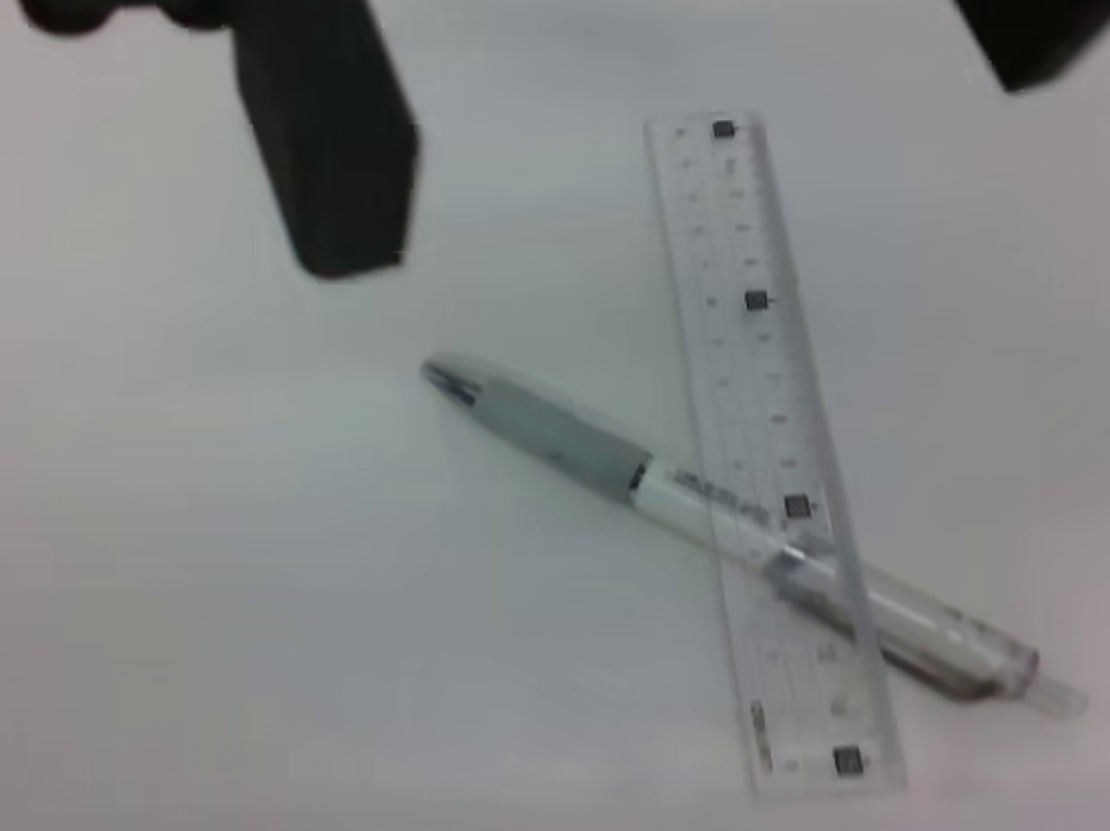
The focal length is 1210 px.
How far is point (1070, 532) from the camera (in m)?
0.251
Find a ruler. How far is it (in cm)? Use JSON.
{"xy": [819, 729], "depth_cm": 23.6}
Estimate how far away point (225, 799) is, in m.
0.237
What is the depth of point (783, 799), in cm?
23.2
